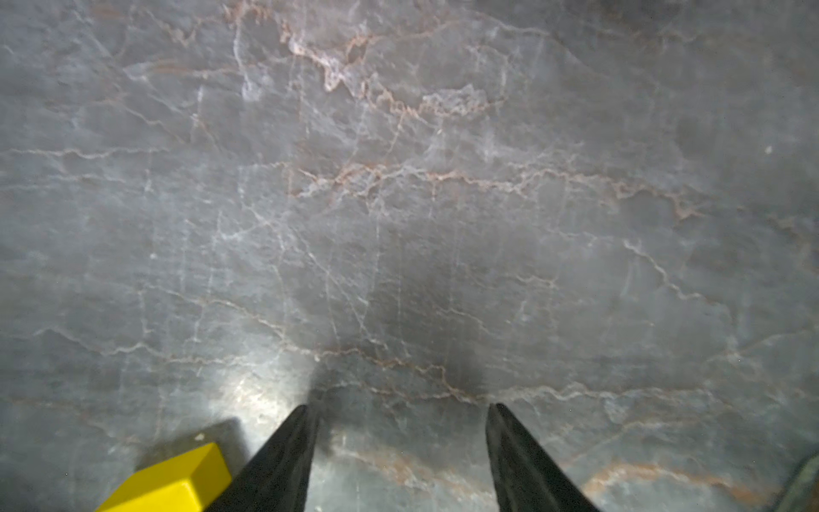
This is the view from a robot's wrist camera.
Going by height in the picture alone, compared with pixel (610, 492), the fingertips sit higher.
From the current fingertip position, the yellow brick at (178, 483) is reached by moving 2.6 in left, 0.2 in down and 0.6 in back.
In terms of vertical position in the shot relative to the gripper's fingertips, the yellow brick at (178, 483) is further down.
